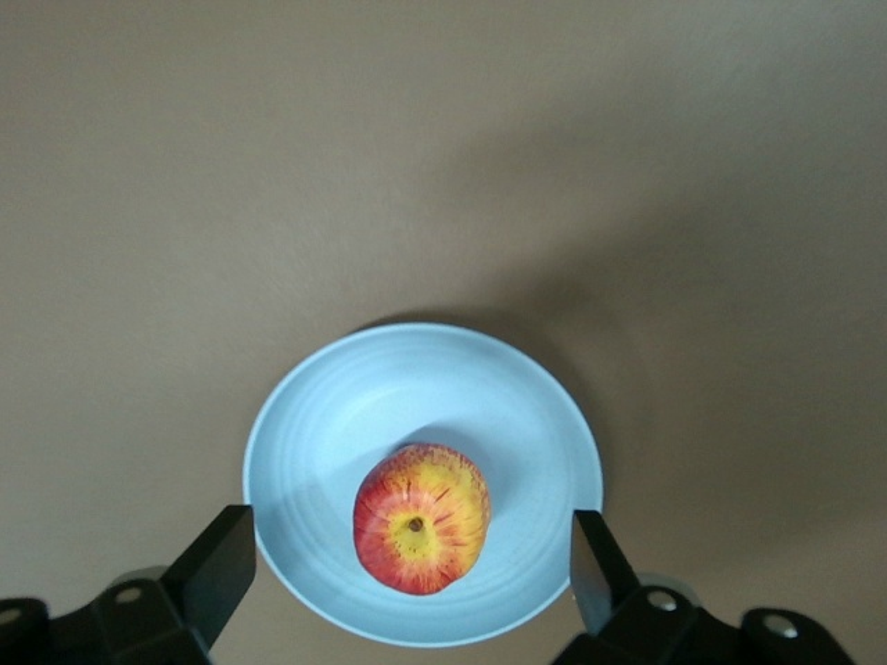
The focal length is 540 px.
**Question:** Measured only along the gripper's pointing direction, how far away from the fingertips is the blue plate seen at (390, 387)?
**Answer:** 0.136 m

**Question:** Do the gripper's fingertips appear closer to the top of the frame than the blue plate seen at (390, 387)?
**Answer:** No

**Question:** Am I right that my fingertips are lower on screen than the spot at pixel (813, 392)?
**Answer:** Yes

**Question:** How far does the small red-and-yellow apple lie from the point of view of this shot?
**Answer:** 0.256 m

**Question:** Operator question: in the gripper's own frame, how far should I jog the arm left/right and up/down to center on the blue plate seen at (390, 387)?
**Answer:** Left: 0.022 m, up: 0.023 m

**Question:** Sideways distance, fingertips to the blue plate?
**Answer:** Left: 0.022 m

